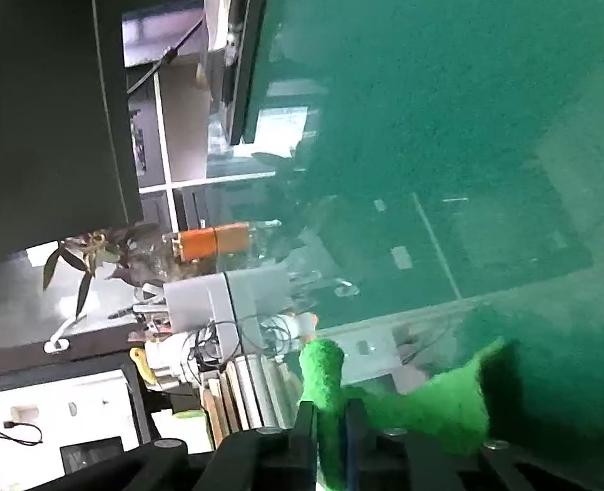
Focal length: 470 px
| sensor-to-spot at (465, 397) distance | 12.2 centimetres |
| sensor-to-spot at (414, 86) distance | 15.7 centimetres |
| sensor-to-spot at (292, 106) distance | 28.5 centimetres |
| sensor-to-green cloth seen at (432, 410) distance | 12.4 centimetres |
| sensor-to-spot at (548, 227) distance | 10.8 centimetres |
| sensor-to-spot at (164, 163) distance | 165.0 centimetres |
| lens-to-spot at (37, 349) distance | 116.0 centimetres |
